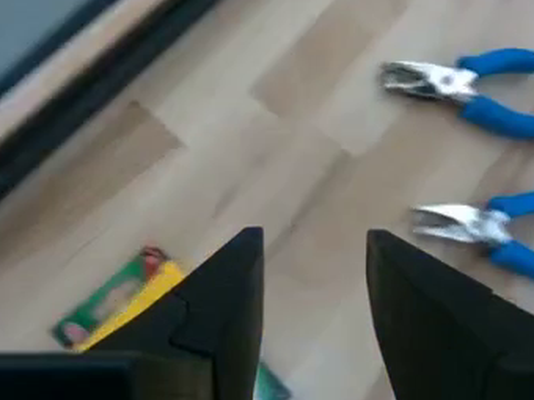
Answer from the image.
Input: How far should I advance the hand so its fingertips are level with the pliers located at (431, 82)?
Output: 24.9 cm forward.
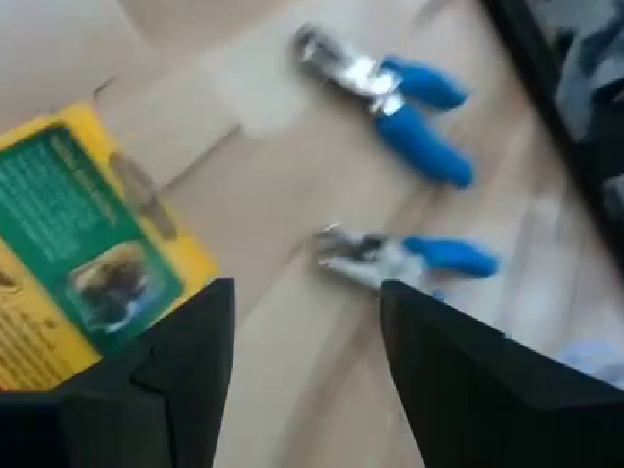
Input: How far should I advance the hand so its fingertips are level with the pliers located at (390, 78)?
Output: 16.0 cm forward.
